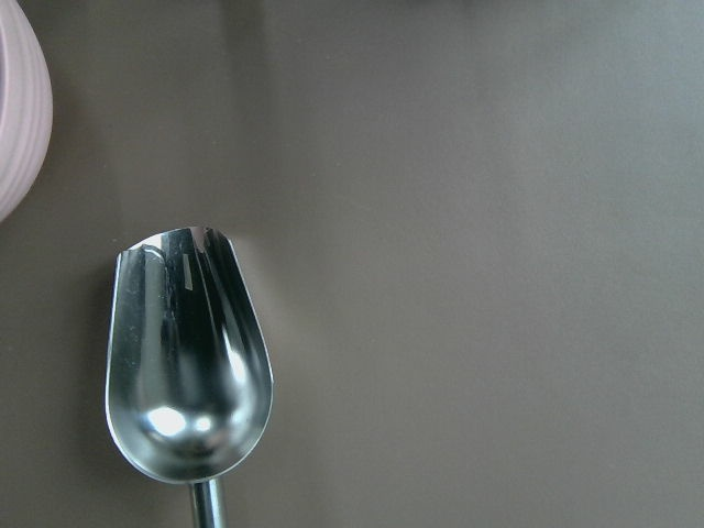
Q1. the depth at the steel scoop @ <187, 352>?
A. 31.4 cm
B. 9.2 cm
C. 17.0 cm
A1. A

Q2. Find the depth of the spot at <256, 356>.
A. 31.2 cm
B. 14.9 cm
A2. A

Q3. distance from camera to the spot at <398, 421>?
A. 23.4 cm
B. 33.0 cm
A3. B

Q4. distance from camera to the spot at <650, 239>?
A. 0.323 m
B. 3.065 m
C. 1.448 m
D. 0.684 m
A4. A

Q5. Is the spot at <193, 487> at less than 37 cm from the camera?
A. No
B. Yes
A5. B

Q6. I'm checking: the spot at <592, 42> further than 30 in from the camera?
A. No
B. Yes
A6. A

